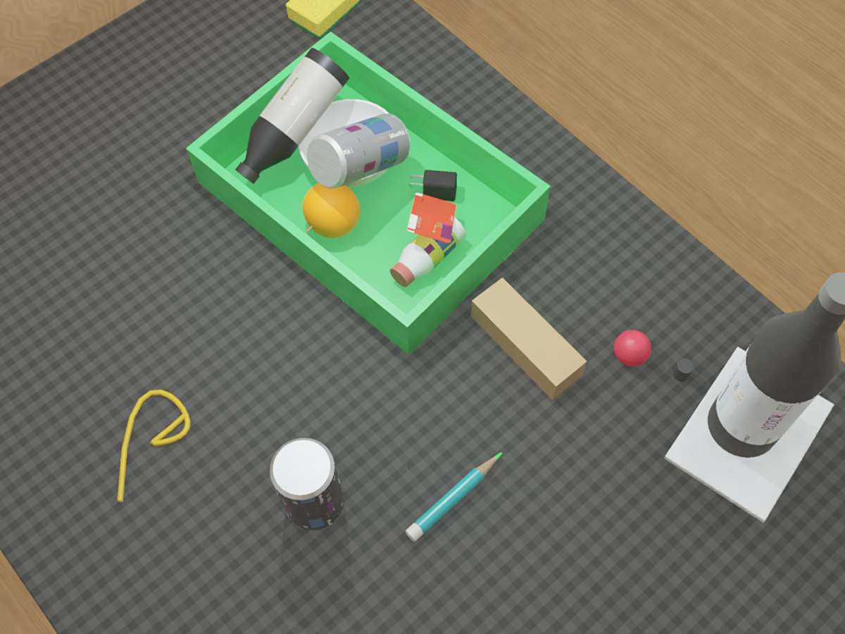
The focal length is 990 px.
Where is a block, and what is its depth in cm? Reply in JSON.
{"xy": [527, 338], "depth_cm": 116.1}
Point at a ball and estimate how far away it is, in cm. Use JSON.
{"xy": [632, 348], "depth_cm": 115.3}
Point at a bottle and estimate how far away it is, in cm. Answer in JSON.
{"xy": [424, 256], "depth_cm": 121.2}
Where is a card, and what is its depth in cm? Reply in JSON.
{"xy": [432, 218], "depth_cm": 121.8}
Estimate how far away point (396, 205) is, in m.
1.295
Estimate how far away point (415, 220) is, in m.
1.204
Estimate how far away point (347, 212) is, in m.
1.222
